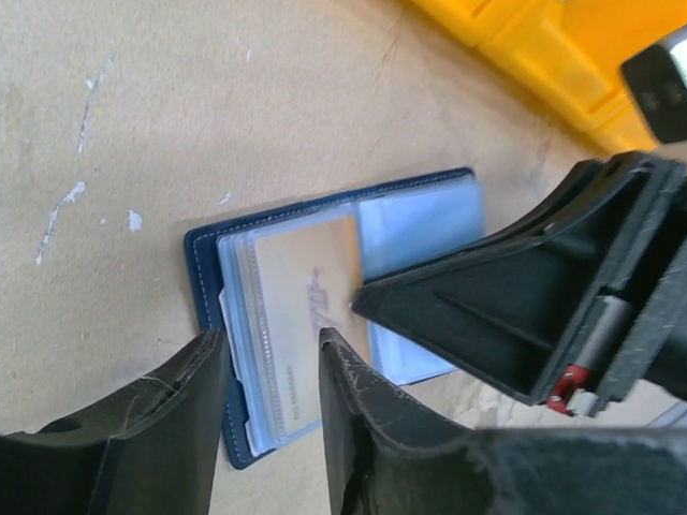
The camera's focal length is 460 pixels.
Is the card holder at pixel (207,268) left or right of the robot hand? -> left
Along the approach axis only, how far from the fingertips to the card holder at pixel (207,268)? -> about 0.038 metres
